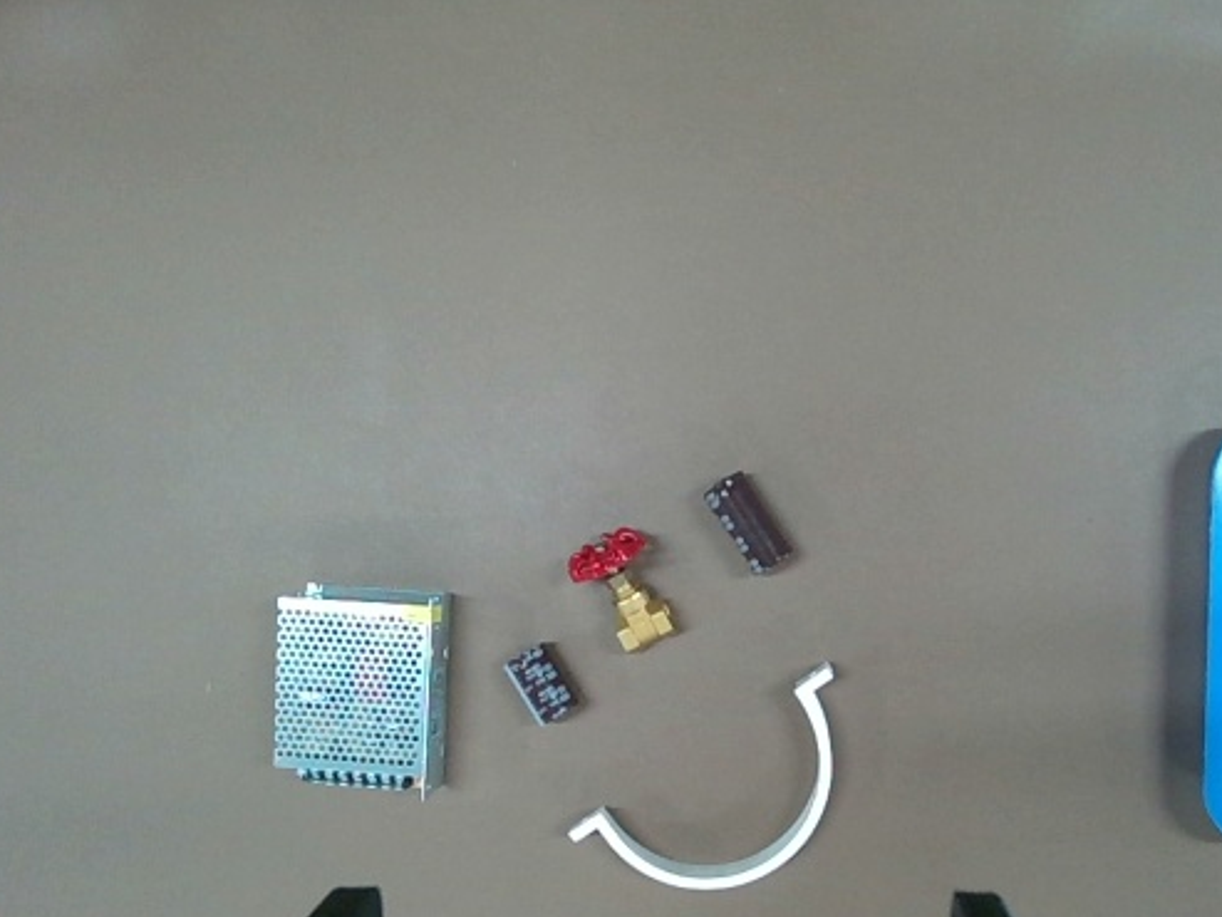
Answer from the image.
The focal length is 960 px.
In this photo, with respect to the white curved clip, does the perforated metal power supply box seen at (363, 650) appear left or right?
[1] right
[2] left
[2]
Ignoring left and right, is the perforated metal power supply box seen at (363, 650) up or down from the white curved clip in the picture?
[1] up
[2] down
[1]
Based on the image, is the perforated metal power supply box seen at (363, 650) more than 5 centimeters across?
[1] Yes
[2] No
[1]
